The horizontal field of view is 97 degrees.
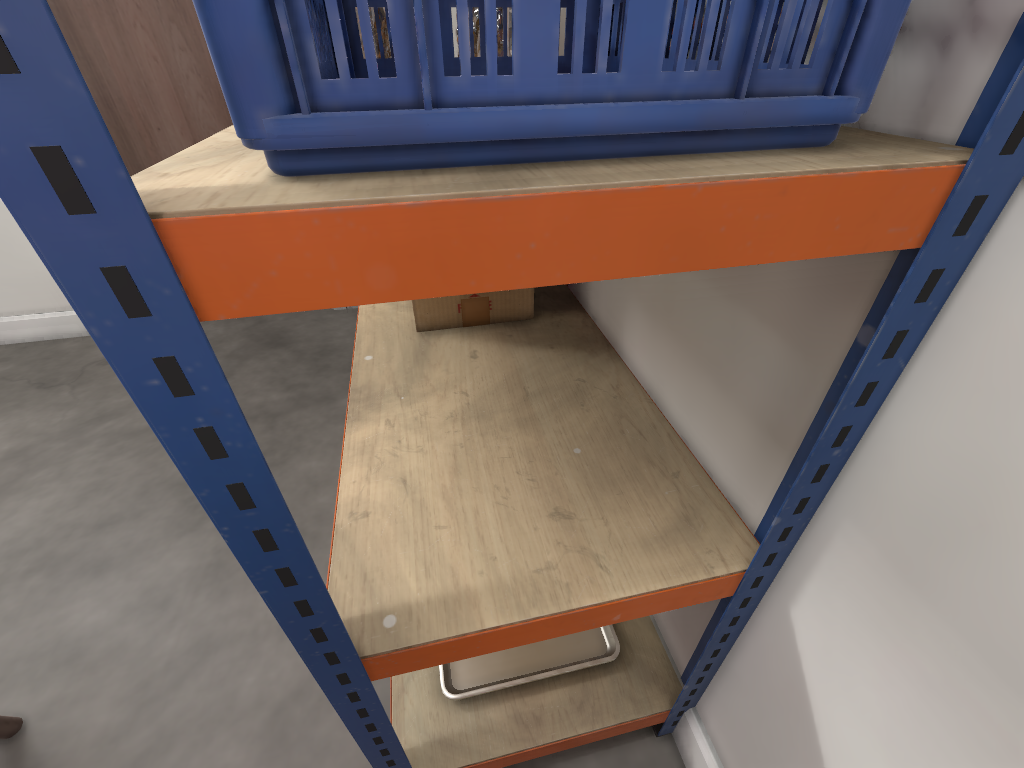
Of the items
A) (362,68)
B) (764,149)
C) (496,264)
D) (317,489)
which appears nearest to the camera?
(496,264)

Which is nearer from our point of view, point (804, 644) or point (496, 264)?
point (496, 264)

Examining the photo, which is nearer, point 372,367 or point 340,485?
point 340,485

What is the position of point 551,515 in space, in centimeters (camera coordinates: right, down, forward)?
(4.1, 13.7, 47.4)

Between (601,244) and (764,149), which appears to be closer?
(601,244)

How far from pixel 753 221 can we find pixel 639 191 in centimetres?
6.1

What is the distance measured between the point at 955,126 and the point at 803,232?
12.6 centimetres

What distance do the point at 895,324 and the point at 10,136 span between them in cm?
39.5

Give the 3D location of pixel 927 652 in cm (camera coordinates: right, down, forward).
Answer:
(27.5, 17.8, 30.1)

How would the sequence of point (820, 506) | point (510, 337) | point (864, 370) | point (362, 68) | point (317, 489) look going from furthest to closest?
point (317, 489)
point (510, 337)
point (362, 68)
point (820, 506)
point (864, 370)

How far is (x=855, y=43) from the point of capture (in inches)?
8.23

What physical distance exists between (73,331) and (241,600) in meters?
1.465

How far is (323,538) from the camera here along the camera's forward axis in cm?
97.2

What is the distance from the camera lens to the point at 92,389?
1.406 metres

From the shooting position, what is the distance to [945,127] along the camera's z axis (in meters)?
0.251

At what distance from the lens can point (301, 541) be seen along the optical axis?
26.4 centimetres

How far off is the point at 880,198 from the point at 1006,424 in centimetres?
14.4

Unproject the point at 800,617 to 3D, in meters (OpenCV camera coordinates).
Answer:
(0.261, 0.211, 0.411)

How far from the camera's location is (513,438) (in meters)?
0.567

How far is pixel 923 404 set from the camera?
28.2 cm

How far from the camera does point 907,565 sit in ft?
1.004

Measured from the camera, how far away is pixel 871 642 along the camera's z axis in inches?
13.45

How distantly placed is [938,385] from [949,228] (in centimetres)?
9.6
